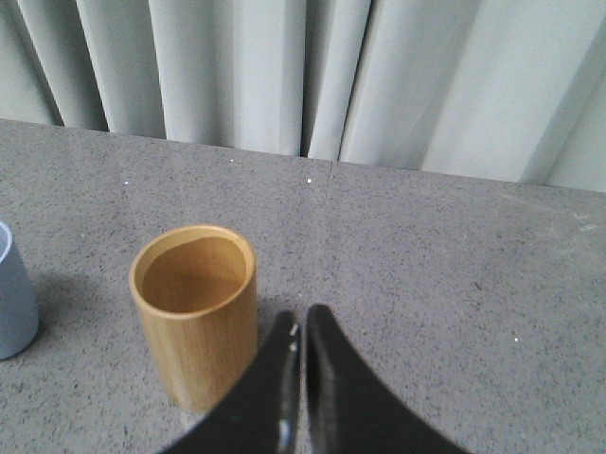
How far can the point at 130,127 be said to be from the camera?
0.660 meters

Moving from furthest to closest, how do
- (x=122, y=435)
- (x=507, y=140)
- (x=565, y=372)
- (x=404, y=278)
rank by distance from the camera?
(x=507, y=140), (x=404, y=278), (x=565, y=372), (x=122, y=435)

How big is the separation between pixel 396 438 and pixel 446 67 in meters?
0.561

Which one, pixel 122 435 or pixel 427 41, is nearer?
pixel 122 435

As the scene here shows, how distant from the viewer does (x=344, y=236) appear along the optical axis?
0.517 meters

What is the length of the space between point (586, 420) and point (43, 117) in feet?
2.344

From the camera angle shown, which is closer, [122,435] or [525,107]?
[122,435]

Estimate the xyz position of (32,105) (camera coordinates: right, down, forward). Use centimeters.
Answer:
(-36.4, -15.1, 64.1)

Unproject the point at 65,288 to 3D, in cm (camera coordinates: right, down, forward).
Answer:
(-22.2, 6.8, 44.5)

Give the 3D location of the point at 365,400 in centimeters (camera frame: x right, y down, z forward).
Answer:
(1.0, 2.9, 7.3)

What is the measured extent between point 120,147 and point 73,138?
6.9 centimetres

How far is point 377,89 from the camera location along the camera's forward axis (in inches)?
21.60

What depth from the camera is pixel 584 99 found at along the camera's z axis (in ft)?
1.803

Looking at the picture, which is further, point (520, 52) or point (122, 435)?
point (520, 52)

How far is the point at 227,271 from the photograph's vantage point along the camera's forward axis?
0.351 m

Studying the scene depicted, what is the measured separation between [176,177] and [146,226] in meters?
0.091

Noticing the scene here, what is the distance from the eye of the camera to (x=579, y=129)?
1.938 ft

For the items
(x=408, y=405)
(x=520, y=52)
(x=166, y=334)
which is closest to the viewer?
(x=166, y=334)

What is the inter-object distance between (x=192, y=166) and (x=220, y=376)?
0.336 meters

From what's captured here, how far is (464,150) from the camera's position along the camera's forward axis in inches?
24.31

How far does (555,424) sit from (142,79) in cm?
59.4

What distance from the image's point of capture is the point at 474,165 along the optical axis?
0.621m

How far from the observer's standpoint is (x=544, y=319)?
446 millimetres
